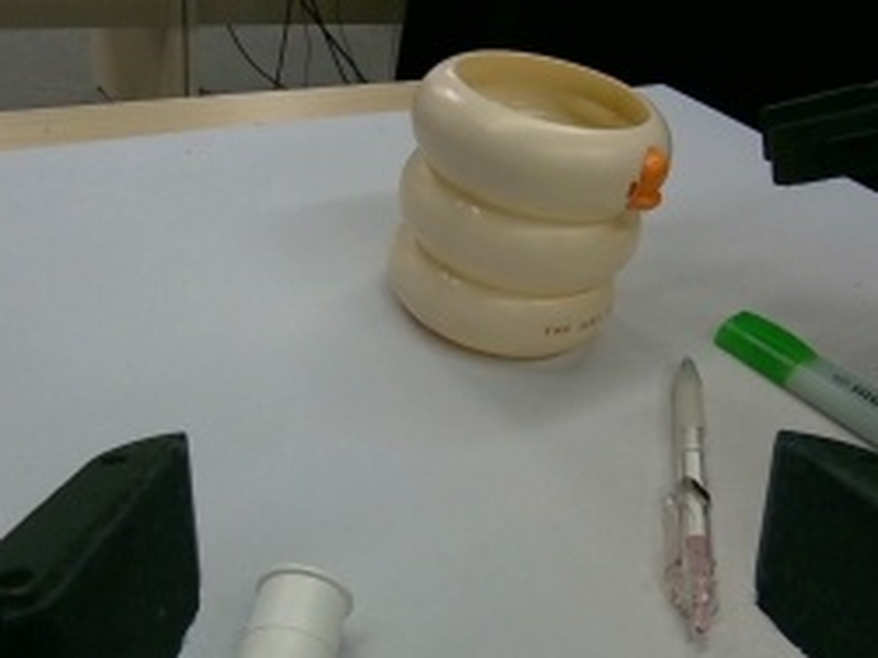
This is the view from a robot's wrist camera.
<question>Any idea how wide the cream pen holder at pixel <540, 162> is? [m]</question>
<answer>0.096</answer>
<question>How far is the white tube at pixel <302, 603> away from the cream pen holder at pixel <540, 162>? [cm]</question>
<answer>16.8</answer>
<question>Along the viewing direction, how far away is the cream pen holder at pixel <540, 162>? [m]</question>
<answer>0.260</answer>
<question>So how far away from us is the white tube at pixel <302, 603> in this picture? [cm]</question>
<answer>19.0</answer>
